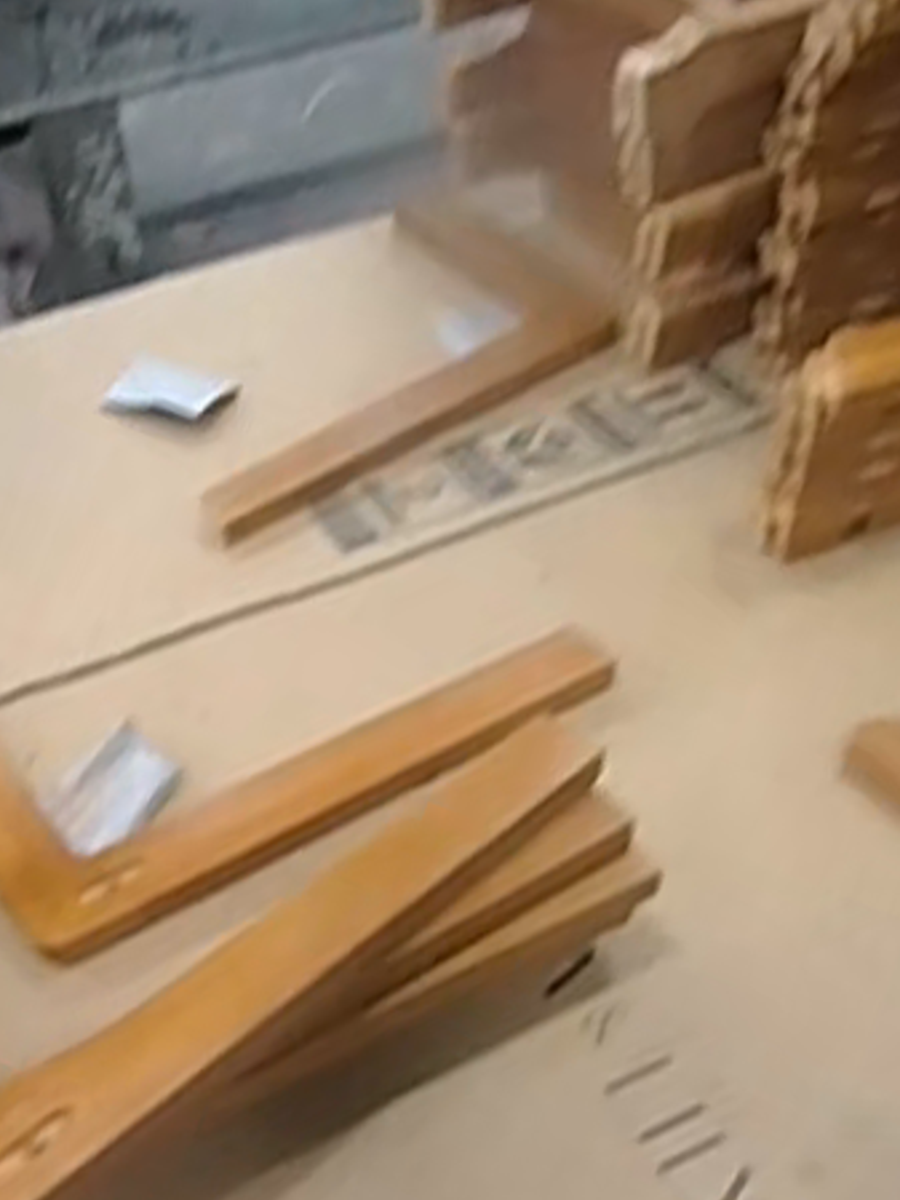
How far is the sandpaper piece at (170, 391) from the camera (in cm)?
139.4
